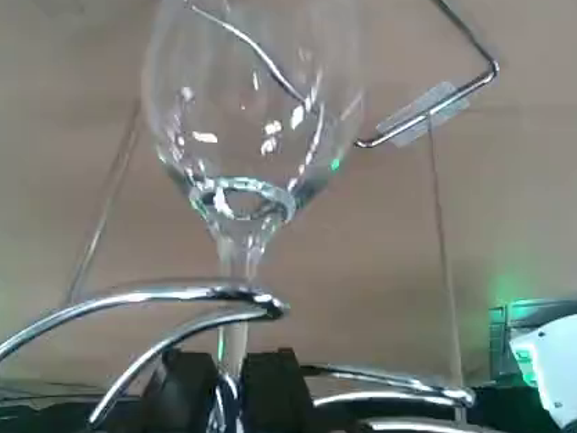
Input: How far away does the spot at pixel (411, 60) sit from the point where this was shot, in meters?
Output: I'd estimate 0.355 meters.
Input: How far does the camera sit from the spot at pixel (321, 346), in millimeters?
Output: Depth: 743 millimeters.
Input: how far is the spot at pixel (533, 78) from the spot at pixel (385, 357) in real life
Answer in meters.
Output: My estimate is 0.496 meters.
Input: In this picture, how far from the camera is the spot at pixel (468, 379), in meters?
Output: The depth is 0.811 meters.
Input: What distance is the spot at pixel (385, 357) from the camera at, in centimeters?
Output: Around 76.3 centimeters.
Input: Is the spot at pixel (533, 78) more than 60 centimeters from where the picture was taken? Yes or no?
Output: no
